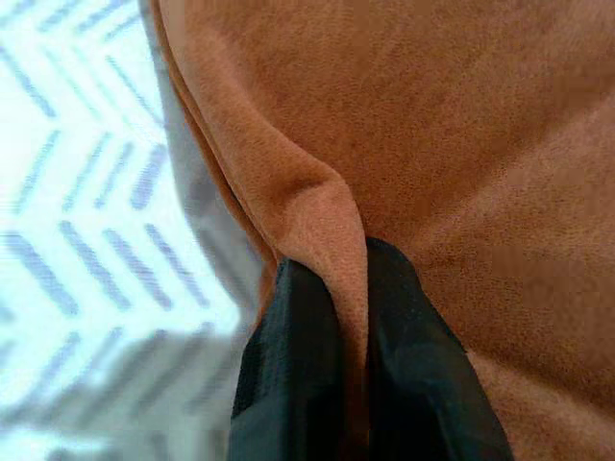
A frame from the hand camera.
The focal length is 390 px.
what depth is the point at (x=40, y=278) at
=> About 4.4 inches.
How far would I have to move to get from the point at (x=328, y=256) to the point at (x=492, y=339) in a straight line?
=> About 1.6 inches.
ok so the point at (x=50, y=212) and the point at (x=481, y=212), which one is further away from the camera in this shot
=> The point at (x=50, y=212).
Where along the depth axis is the point at (x=32, y=131), counting from the camera?
=> About 4.7 inches.
Is the point at (x=492, y=339) nearer than 2 inches to the camera or not? Answer yes or no.
=> No.
Judging from the image, how far is the point at (x=32, y=131) from the point at (x=561, y=246)?
=> About 5.9 inches.
Can you measure the point at (x=50, y=212) to the point at (x=40, y=278)?
=> About 0.8 inches.
Would you say the point at (x=328, y=256) sits under 1 inch away from the camera? Answer yes or no.
=> No.
